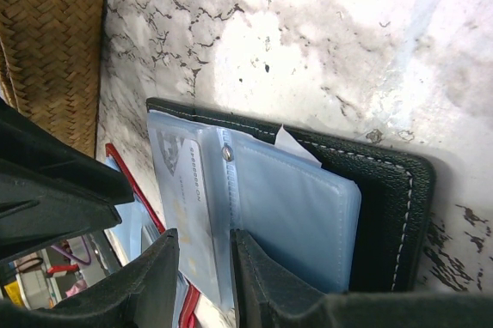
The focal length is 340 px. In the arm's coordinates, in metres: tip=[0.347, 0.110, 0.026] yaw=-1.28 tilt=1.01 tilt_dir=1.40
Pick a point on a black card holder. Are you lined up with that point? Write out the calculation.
Black card holder: at (396, 181)
Where the gripper would land if it went straight down: (212, 234)
Gap right in the image ≈ 0.071 m
Gap up in the image ≈ 0.053 m
Image right, in the arm's axes = (cos(yaw), sin(yaw)) = (cos(-1.28), sin(-1.28)) = (0.287, -0.958)
Image up, in the arm's axes = (-sin(yaw), cos(yaw)) = (0.958, 0.287)
Move = gap right * image right + gap up * image up = 0.071 * (0.287, -0.958) + 0.053 * (0.958, 0.287) = (0.071, -0.053) m
New position = tip + move = (0.347, 0.110) + (0.071, -0.053) = (0.418, 0.057) m
Distance to move = sqrt(0.071^2 + (-0.053)^2) = 0.089 m
Lined up (within 0.02 m)? 0.089 >= 0.02, so no
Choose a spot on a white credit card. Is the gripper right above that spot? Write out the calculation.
White credit card: at (176, 154)
Where the gripper would land if it went straight down: (212, 234)
Gap right in the image ≈ -0.028 m
Gap up in the image ≈ 0.030 m
Image right, in the arm's axes = (cos(yaw), sin(yaw)) = (cos(-1.28), sin(-1.28)) = (0.287, -0.958)
Image up, in the arm's axes = (-sin(yaw), cos(yaw)) = (0.958, 0.287)
Move = gap right * image right + gap up * image up = -0.028 * (0.287, -0.958) + 0.030 * (0.958, 0.287) = (0.021, 0.035) m
New position = tip + move = (0.347, 0.110) + (0.021, 0.035) = (0.368, 0.145) m
Distance to move = sqrt(0.021^2 + 0.035^2) = 0.041 m
Lined up (within 0.02 m)? 0.041 >= 0.02, so no
